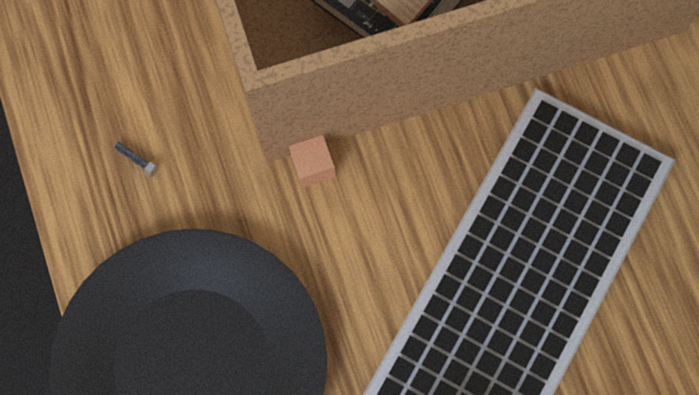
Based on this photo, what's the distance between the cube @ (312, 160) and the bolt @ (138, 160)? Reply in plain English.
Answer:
0.149 m
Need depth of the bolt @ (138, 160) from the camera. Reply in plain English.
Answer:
Depth: 0.950 m.
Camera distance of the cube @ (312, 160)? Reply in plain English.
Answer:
That's 0.926 m.
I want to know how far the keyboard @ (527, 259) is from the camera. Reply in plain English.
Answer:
Maybe 0.914 m.
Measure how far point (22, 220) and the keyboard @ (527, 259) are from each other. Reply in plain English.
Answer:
Straight line: 1.082 m.
